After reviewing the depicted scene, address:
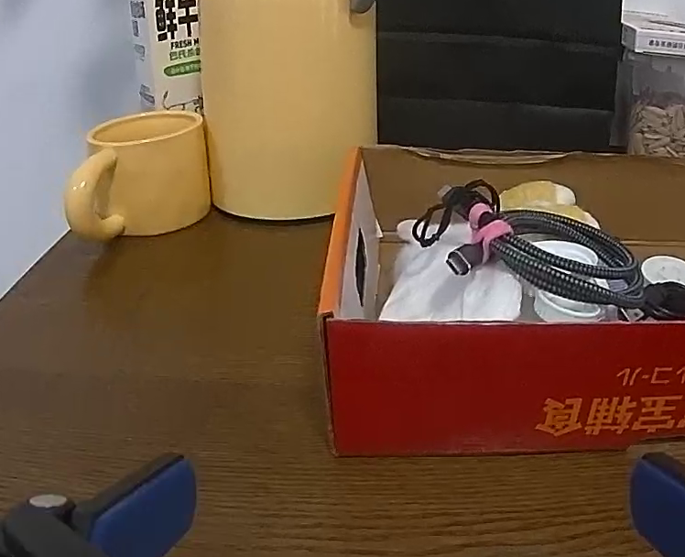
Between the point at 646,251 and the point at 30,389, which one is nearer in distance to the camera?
the point at 30,389

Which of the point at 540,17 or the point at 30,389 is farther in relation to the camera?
the point at 540,17

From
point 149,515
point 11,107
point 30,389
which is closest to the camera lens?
point 149,515

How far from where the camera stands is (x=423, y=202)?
46.7 centimetres

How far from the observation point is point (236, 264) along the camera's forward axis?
466 millimetres

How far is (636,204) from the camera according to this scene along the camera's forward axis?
17.88 inches

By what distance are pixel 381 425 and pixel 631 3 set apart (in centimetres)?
59.1

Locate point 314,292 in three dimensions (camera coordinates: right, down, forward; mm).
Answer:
(-17, 9, 425)

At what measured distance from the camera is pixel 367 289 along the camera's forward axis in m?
0.373

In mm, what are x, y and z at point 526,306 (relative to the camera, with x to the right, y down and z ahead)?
(82, 12, 298)

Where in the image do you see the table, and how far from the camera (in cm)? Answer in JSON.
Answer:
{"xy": [53, 376], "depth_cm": 35.5}

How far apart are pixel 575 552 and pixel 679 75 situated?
0.479 metres

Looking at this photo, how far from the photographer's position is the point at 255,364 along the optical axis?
0.359 meters

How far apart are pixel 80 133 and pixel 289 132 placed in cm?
42.3

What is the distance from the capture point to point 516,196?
42.0 centimetres

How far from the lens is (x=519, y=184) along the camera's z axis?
432 mm

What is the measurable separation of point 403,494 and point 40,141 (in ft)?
2.374

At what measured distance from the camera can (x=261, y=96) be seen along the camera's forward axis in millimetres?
484
